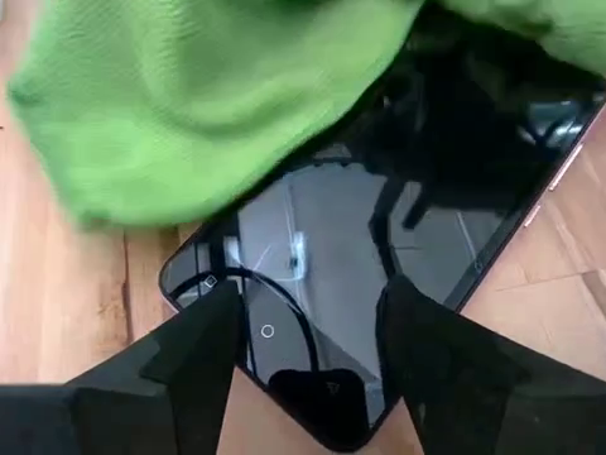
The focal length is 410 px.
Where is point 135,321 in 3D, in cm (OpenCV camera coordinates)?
(-4.4, 2.5, 10.5)

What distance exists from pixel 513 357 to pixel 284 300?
55 mm

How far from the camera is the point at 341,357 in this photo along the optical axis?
0.337ft

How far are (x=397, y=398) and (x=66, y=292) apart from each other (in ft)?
0.297

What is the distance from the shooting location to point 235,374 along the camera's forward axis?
0.101 metres

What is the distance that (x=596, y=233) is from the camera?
0.380ft

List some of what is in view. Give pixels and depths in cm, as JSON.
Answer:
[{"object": "phone", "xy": [375, 291], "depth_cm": 10.9}]

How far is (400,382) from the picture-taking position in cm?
9.5

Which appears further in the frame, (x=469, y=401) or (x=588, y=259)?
(x=588, y=259)

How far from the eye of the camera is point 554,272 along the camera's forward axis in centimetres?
11.1

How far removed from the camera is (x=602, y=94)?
0.421 feet

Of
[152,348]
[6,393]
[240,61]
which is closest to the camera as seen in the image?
[6,393]

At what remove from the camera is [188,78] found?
119 mm

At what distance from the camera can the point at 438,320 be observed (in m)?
0.084

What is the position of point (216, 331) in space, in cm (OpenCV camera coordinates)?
(-1.7, 2.1, 8.0)

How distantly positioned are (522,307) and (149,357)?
0.302 feet

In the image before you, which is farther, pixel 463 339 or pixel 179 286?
pixel 179 286

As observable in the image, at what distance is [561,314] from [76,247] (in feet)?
0.429
